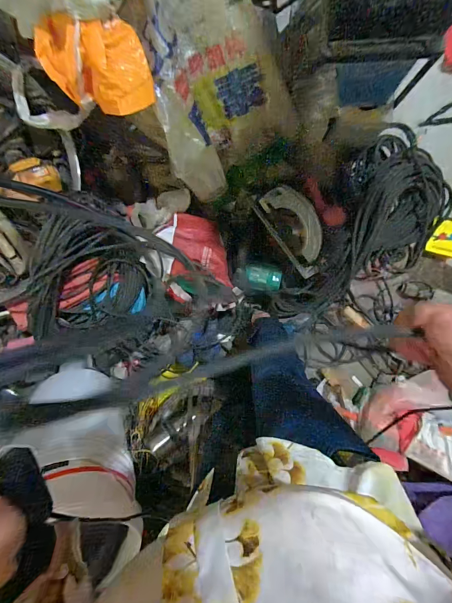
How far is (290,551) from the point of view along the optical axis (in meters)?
0.19

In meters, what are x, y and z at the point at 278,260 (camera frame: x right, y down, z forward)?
(0.162, -0.129, 0.936)

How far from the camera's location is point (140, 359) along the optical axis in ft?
3.32

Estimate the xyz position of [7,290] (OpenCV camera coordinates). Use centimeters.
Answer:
(-59.5, -3.1, 81.9)

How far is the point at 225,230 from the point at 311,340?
506 millimetres

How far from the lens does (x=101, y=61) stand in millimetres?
560

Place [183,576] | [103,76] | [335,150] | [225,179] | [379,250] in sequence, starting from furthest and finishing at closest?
1. [379,250]
2. [335,150]
3. [225,179]
4. [103,76]
5. [183,576]

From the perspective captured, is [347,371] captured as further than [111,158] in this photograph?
Yes

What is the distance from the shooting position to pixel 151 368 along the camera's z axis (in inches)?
40.31

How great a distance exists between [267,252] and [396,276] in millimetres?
500

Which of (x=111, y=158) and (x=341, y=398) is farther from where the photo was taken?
(x=341, y=398)

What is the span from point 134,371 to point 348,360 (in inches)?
29.62

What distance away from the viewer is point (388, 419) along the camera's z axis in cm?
100.0

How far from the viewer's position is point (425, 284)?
1.03m

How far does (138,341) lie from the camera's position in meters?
1.01

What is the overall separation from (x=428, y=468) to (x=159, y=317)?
0.96m

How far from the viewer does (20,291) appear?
78.4 centimetres

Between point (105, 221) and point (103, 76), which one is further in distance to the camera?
point (105, 221)

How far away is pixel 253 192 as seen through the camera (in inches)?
34.32

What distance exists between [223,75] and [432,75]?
2.514 feet

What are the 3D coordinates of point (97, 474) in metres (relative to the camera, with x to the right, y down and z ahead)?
(-0.270, 0.363, 0.633)

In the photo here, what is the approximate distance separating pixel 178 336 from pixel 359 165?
79.1cm

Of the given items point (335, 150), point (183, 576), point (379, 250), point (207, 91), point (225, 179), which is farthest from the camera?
point (379, 250)
